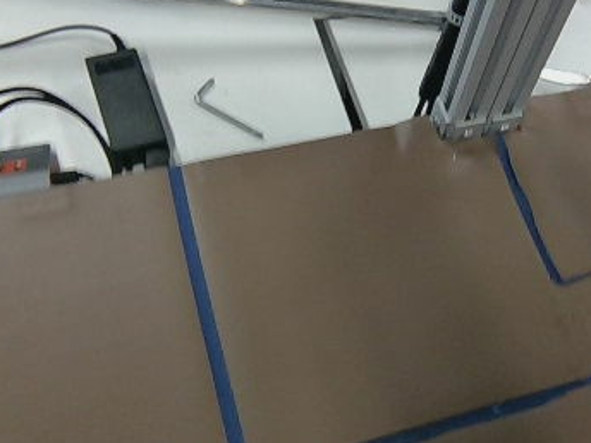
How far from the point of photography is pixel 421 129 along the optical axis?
61.7 cm

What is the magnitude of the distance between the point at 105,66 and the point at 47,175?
13.6 centimetres

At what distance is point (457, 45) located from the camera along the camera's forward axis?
0.540 m

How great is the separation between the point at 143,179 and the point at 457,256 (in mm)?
235

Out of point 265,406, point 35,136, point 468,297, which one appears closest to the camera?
point 265,406

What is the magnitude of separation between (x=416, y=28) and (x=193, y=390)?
427mm

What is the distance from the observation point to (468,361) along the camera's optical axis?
21.07 inches

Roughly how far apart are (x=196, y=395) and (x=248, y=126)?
0.268 metres

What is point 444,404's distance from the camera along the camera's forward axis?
1.711 ft

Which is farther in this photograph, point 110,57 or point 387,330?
point 110,57

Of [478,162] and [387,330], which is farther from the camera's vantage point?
[478,162]

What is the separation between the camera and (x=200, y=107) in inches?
27.99

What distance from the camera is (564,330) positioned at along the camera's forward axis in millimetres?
548

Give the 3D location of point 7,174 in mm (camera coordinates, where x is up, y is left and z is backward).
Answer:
(35, 211, -611)

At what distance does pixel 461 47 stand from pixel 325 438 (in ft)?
0.901

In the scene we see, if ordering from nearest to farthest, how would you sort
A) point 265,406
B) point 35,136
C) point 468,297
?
1. point 265,406
2. point 468,297
3. point 35,136

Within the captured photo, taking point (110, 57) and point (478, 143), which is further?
point (110, 57)

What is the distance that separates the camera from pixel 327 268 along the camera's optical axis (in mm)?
563

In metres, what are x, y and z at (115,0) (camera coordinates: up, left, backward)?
(0.209, 0.169, -0.763)

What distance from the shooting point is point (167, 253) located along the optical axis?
565 mm

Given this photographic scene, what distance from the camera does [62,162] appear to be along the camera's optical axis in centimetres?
66.6

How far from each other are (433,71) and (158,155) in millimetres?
234

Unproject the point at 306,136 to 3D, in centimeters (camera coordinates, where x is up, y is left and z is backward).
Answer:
(7.5, -1.0, -70.3)
